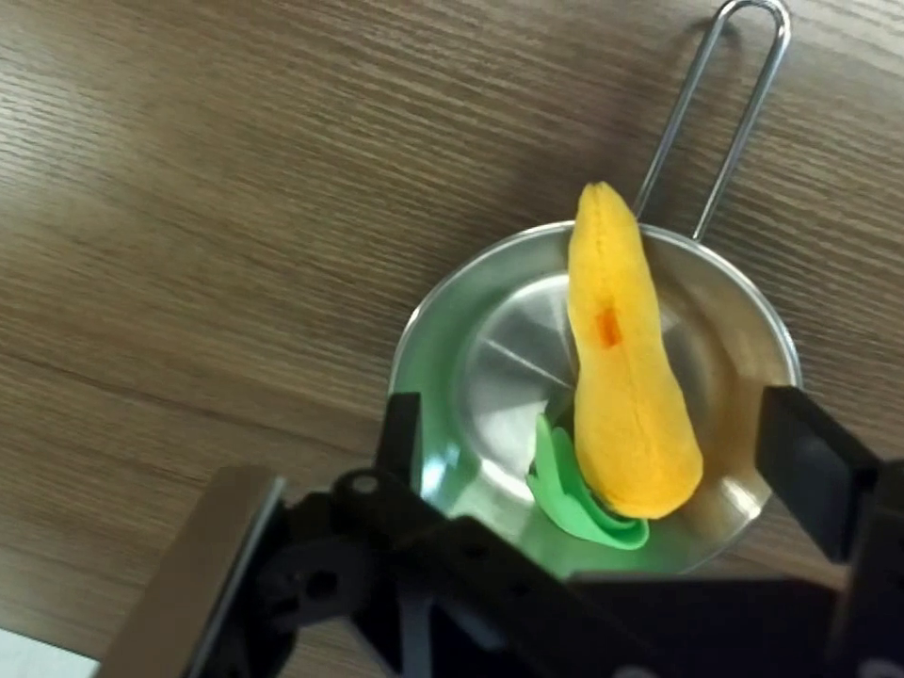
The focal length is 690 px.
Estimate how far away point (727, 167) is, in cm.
21.8
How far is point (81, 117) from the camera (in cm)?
24.6
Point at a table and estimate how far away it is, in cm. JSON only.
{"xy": [157, 235], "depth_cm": 25.8}
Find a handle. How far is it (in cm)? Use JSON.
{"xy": [677, 122], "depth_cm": 21.5}
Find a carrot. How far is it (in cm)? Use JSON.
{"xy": [632, 413], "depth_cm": 19.7}
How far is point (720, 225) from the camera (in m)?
0.229
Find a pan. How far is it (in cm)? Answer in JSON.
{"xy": [519, 373], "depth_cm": 25.1}
